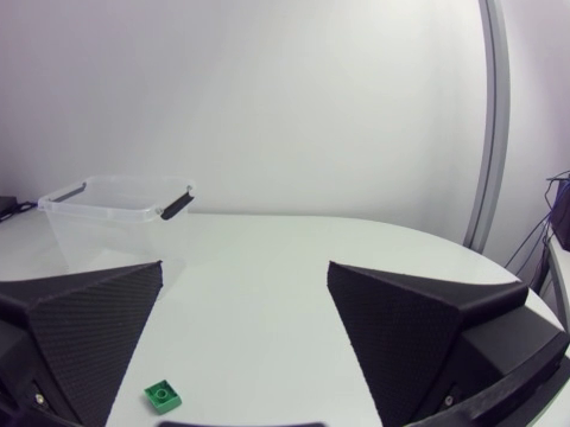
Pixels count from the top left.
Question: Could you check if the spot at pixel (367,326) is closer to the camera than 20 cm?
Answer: yes

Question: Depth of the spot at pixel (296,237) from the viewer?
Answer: 66.7 cm or so.

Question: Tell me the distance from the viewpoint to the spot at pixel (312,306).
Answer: I'd say 43.3 cm.

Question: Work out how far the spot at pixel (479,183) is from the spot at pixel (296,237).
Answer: Estimated: 51.8 cm.

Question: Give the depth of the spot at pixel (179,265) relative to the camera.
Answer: That's 52.3 cm.

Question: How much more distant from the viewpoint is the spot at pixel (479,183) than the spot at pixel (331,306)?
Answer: 14.6 cm.

